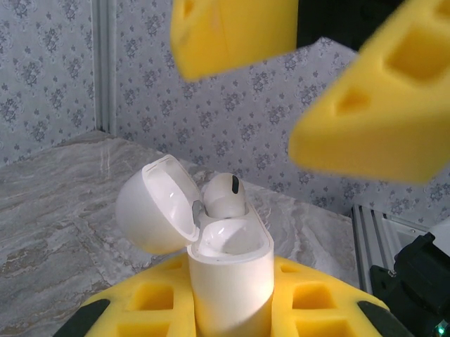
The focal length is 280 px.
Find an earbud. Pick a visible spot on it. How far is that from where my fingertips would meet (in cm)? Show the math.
Where the fingertips would meet: pixel (232, 272), depth ≈ 9.3 cm
Earbud: pixel (223, 196), depth ≈ 9.2 cm
Ahead = object depth − fingertip depth = 9.2 − 9.3 = -0.1 cm
Right of the fingertips ≈ -0.3 cm
Down from the fingertips ≈ -2.6 cm
Total distance = √(ahead² + right² + down²) = √((-0.1)² + (-0.3)² + (-2.6)²) = 2.6 cm
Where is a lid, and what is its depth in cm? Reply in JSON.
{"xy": [155, 200], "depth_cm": 5.8}
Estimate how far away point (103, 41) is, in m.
0.703
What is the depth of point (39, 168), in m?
0.566
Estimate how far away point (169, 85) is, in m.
0.722
